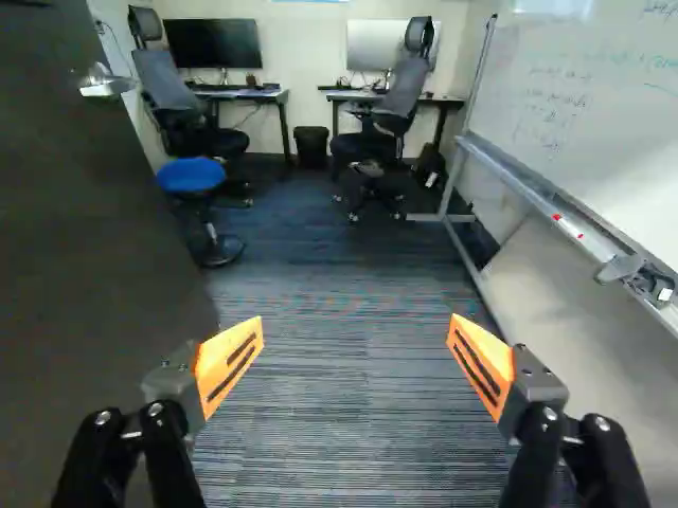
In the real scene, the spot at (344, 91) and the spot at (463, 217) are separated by 1.684 m, point to point.
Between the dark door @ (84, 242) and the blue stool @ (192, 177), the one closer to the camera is the dark door.
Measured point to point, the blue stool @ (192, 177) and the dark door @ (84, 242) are 0.880 m apart.
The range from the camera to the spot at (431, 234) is 1.943 m.
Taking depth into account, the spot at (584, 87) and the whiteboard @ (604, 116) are 0.143 m apart.
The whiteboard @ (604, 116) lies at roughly 0.711 m from the camera.
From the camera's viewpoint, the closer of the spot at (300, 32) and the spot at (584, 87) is the spot at (584, 87).
